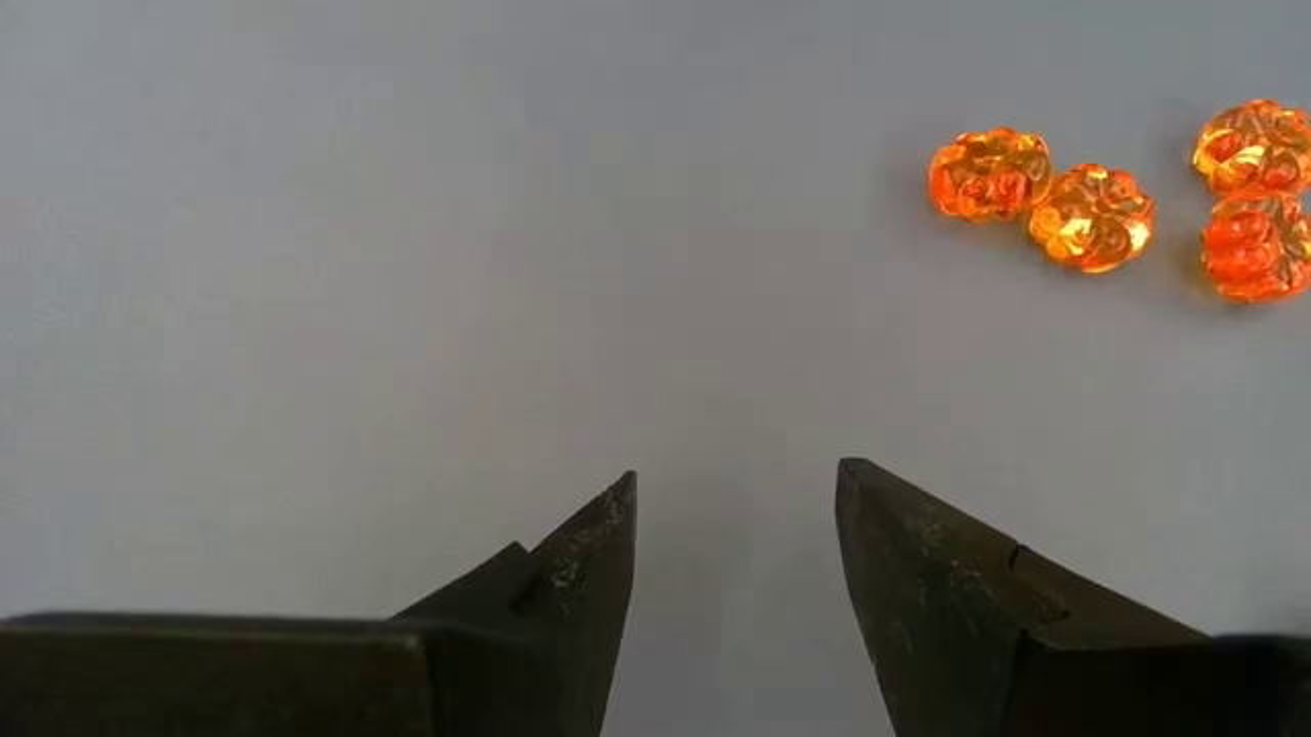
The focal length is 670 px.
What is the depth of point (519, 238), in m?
0.153
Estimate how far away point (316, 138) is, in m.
0.160
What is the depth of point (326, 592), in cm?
12.7
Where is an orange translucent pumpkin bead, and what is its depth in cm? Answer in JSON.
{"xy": [990, 172], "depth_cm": 14.8}
